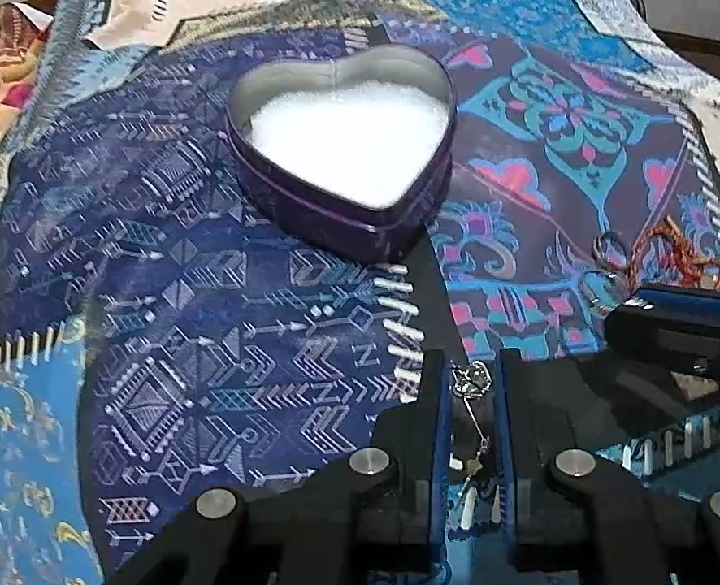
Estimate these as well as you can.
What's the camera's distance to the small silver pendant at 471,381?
16.6cm
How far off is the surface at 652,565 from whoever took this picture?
5.1cm
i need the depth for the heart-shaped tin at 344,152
19.7cm
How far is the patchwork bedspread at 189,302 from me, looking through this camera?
18.0cm
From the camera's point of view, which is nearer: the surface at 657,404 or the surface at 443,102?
the surface at 657,404
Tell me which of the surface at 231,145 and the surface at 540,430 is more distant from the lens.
the surface at 231,145
